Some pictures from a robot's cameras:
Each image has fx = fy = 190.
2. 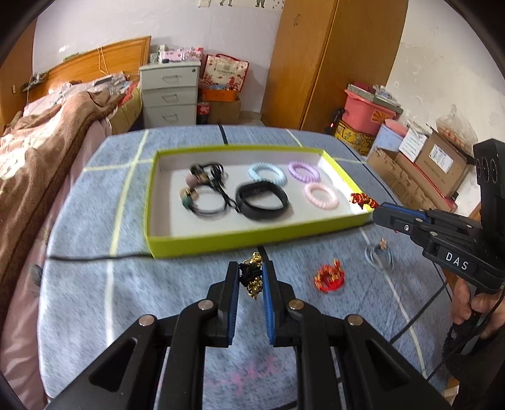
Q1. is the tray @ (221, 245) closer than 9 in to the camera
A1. Yes.

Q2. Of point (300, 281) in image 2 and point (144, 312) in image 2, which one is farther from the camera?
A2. Point (300, 281) in image 2.

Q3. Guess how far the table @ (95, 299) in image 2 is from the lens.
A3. Around 5 in.

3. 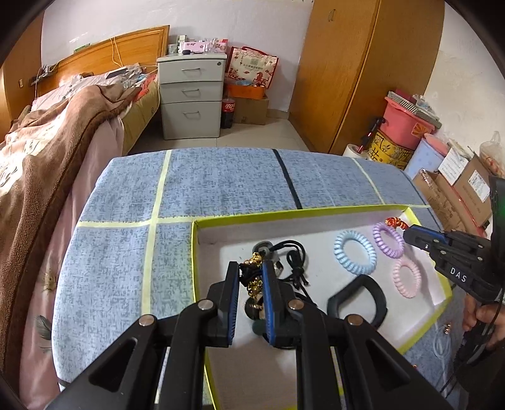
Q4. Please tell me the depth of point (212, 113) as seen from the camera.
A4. Around 42 in.

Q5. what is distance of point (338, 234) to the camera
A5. Around 8 in.

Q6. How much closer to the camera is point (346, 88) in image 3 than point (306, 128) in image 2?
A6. 13 in.

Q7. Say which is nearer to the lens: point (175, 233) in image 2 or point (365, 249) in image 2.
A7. Point (175, 233) in image 2.

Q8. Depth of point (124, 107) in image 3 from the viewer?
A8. Around 24 in.

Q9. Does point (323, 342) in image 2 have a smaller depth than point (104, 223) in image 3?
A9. Yes.

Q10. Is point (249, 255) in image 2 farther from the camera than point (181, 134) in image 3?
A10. No.

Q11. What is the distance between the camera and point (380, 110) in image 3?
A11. Around 30 in.

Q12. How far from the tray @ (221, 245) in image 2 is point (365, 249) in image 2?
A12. Around 7 in.

